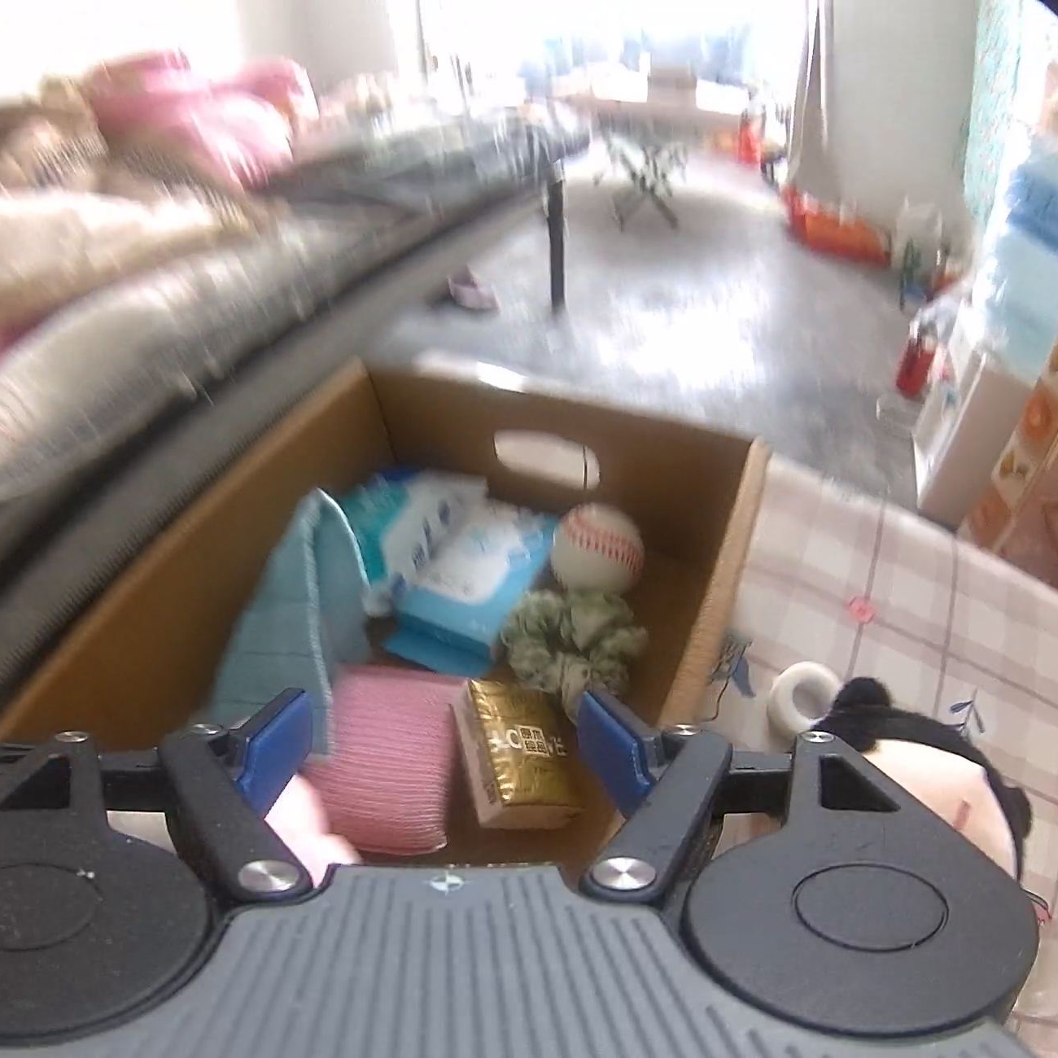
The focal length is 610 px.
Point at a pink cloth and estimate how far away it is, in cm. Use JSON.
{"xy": [387, 758], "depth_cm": 29.5}
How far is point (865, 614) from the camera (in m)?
0.341
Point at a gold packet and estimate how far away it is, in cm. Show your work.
Position in the image: (522, 758)
Edge pixels: (463, 766), (565, 743)
Size in pixels = √((565 - 463)² + (766 - 743)²) = 105 px
Real size ≈ 5.3 cm
Depth = focal length × real size / size in pixels = 610 × 5.3 / 105 = 30.8 cm
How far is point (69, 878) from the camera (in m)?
0.046
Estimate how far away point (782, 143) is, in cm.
219.6
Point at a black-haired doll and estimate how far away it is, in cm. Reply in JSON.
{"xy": [941, 782], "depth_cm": 17.7}
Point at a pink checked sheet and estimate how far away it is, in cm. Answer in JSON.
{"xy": [941, 587], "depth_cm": 33.9}
